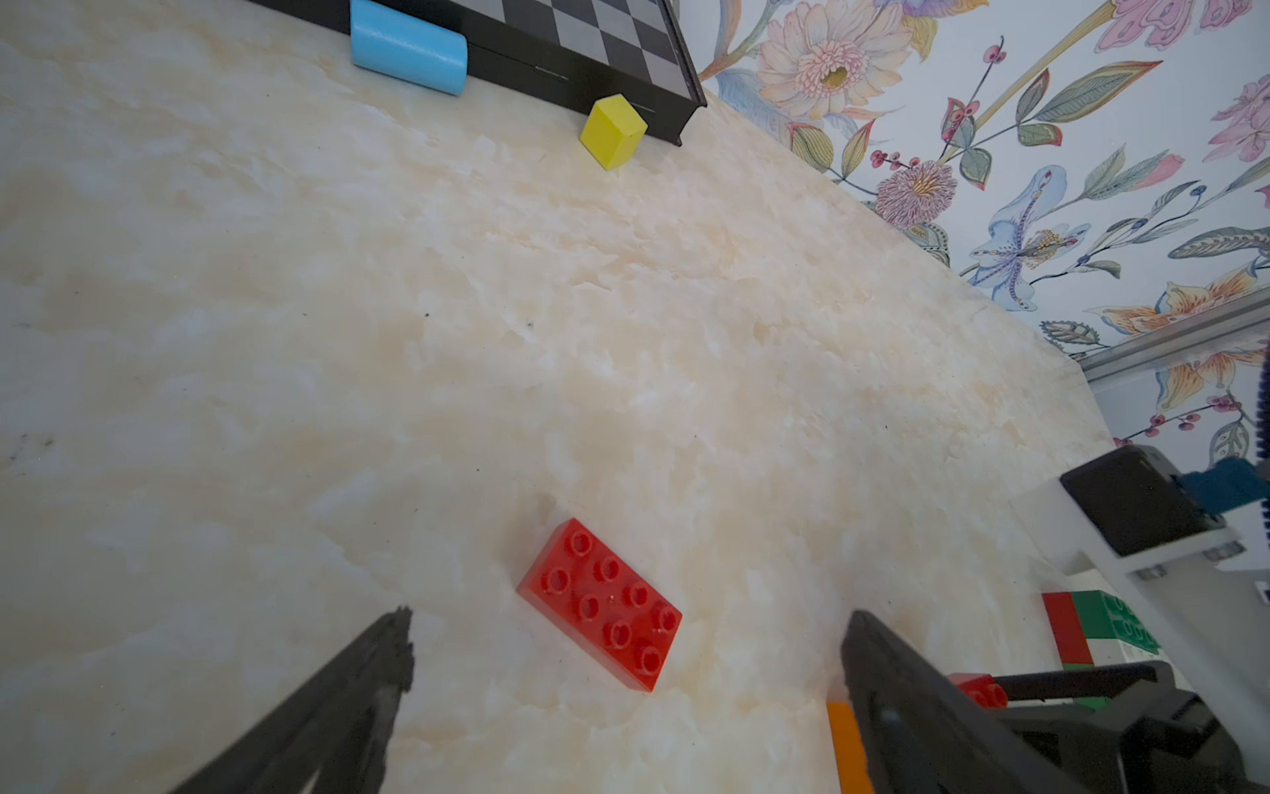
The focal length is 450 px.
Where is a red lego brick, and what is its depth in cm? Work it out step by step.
Pixel: (579, 585)
Edges: (541, 551), (665, 658)
Apparent size = √((665 − 541)² + (658 − 551)²) = 164 px
Real size ≈ 6.4 cm
Depth = focal length × real size / apparent size = 450 × 6.4 / 164 = 17.6 cm
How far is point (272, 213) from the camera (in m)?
0.196
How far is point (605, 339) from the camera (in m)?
0.257
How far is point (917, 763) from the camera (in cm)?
7.9
